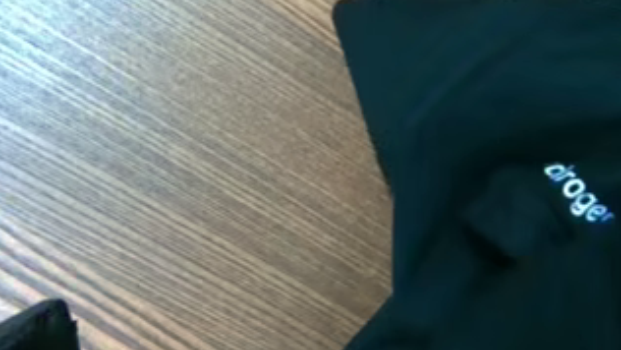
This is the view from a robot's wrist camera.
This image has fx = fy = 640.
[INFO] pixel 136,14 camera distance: 24.5 cm
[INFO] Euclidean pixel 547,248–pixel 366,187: 7.3 cm
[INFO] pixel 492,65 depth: 21.9 cm
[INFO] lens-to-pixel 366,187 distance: 25.5 cm
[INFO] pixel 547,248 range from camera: 22.2 cm
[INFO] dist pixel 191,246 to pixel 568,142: 14.4 cm
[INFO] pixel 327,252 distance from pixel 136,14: 11.6 cm
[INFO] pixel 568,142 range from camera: 22.3 cm
